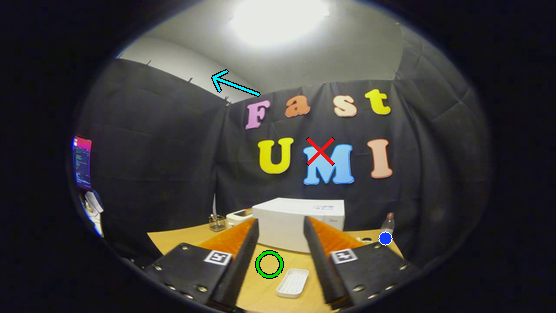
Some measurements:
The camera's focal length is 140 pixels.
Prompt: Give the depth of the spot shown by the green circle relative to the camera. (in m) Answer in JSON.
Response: {"value_m": 0.416}

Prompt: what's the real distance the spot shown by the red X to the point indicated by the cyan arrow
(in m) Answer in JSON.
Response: {"value_m": 2.109}

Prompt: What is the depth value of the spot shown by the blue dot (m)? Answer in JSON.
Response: {"value_m": 0.367}

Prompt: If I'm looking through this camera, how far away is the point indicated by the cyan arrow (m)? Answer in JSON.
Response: {"value_m": 1.674}

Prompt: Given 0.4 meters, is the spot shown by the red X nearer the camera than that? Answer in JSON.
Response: {"value": false}

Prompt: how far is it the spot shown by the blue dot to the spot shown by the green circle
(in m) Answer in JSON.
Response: {"value_m": 0.475}

